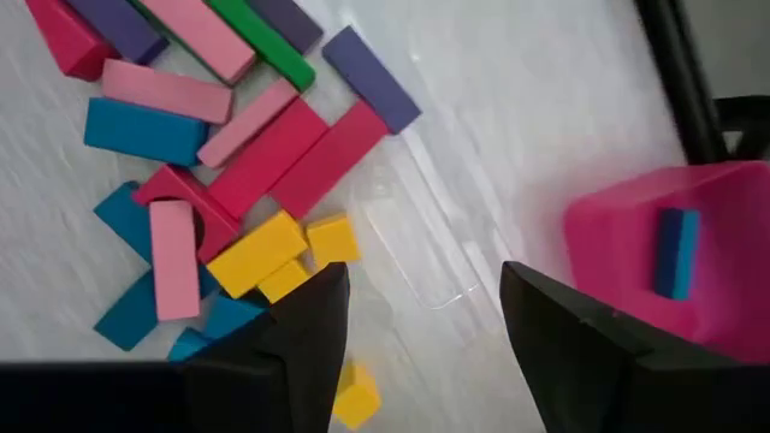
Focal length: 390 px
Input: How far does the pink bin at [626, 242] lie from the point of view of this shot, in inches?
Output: 13.2 in or so.
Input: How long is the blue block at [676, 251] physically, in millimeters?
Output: 75 mm end to end.
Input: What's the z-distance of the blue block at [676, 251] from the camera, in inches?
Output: The blue block at [676, 251] sits about 12.3 in away.
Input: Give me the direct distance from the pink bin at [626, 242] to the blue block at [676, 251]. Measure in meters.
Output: I get 0.036 m.
